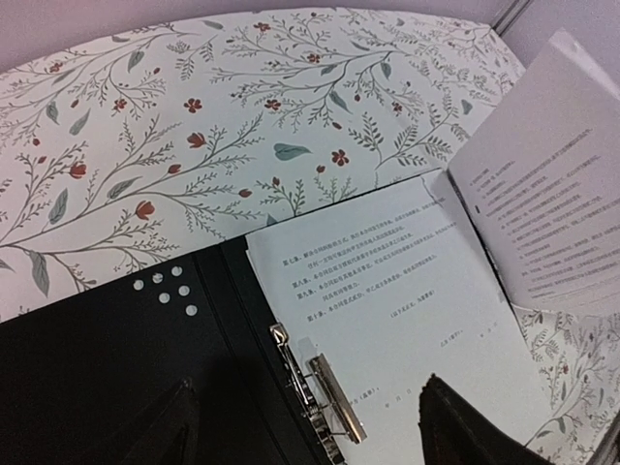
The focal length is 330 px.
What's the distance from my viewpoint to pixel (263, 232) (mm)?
around 242 mm
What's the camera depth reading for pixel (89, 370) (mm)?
around 179 mm
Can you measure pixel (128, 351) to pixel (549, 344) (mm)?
around 405 mm
